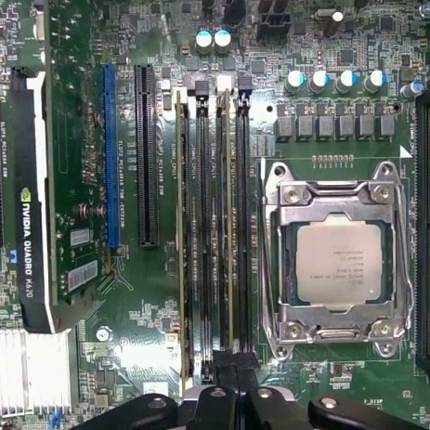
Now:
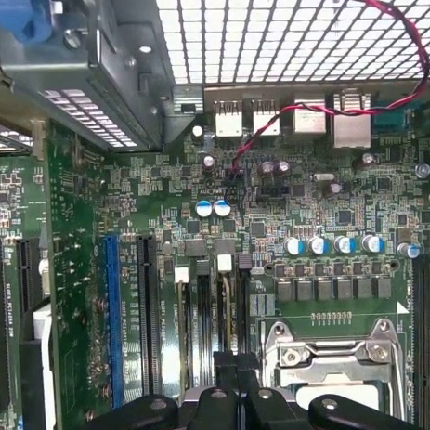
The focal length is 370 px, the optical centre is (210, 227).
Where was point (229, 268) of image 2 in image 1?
[229, 90]
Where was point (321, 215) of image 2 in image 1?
[323, 55]
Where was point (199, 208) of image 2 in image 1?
[199, 38]
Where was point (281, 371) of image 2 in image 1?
[282, 209]
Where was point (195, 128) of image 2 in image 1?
out of view
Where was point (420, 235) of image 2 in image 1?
[423, 77]
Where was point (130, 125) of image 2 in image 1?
out of view
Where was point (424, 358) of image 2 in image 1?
[428, 202]
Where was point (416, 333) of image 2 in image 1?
[419, 177]
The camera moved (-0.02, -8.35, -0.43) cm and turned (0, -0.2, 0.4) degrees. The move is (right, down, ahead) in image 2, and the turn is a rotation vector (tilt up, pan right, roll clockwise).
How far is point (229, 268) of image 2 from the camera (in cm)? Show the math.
In image 1: (229, 90)
Lens distortion: small
With the camera's turn undone = (229, 90) rotated by (0, 0.2, -0.4) degrees = (229, 90)
Shift in y = 90 - 268 = -178 px
Pixels from centre = 90 - 227 = -137 px
Depth = (focal length · move down - pixels from centre · move ahead) / shift = (370 · (-8.35) - (-137) · (-0.43)) / (-178) = (-3089.5 - 58.91) / (-178) = -3148.41 / (-178) = 17.7 cm
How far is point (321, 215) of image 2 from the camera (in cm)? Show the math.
In image 1: (323, 55)
Lens distortion: small
With the camera's turn undone = (323, 55) rotated by (0, 0.2, -0.4) degrees = (323, 54)
Shift in y = 54 - 215 = -161 px
Pixels from centre = 54 - 227 = -173 px
Depth = (focal length · move down - pixels from centre · move ahead) / shift = (370 · (-8.35) - (-173) · (-0.43)) / (-161) = (-3089.5 - 74.39) / (-161) = -3163.89 / (-161) = 19.7 cm
